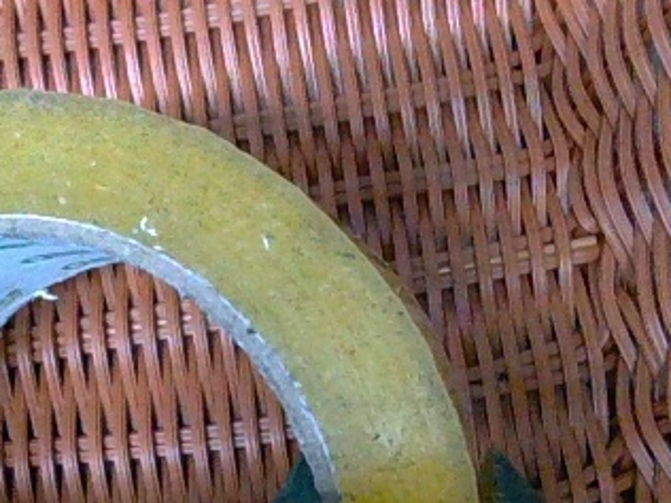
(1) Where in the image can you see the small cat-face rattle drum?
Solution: Small cat-face rattle drum not found
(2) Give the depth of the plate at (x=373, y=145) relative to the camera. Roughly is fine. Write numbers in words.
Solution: Not found
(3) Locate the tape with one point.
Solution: (x=75, y=321)
